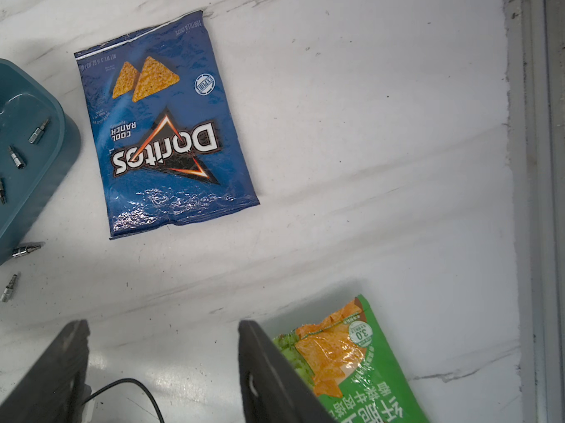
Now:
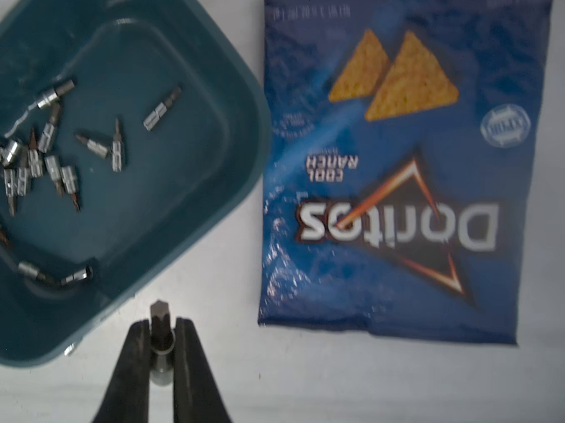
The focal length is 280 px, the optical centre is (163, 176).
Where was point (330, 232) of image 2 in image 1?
[128, 165]
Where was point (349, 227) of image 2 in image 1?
[137, 159]
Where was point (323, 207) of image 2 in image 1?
[122, 153]
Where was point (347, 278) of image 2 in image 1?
[146, 190]
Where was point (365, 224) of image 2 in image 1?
[145, 154]
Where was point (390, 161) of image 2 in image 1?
[151, 118]
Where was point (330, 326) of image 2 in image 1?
[150, 226]
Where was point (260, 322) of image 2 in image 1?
[111, 238]
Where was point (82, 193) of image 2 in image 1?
[6, 192]
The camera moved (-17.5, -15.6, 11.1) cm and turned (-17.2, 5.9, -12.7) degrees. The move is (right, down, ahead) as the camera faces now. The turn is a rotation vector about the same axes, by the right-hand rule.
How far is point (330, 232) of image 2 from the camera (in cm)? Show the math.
Match in image 1: (128, 165)
Lens distortion: small
Corrected for the turn = (128, 165) rotated by (17.2, -5.9, 12.7) degrees = (108, 65)
Disparity in x = 108 - 330 = -222 px
Pixels from centre = 108 - 163 = -55 px
Depth = (focal length * move right - pixels from centre * move ahead) / disparity = (280 * (-17.5) - (-55) * 11.1) / (-222) = (-4900 - (-610.5)) / (-222) = -4289.5 / (-222) = 19.3 cm
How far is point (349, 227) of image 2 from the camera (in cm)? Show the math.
Match in image 1: (137, 159)
Lens distortion: small
Corrected for the turn = (137, 159) rotated by (17.2, -5.9, 12.7) degrees = (119, 61)
Disparity in x = 119 - 349 = -230 px
Pixels from centre = 119 - 163 = -44 px
Depth = (focal length * move right - pixels from centre * move ahead) / disparity = (280 * (-17.5) - (-44) * 11.1) / (-230) = (-4900 - (-488.4)) / (-230) = -4411.6 / (-230) = 19.2 cm
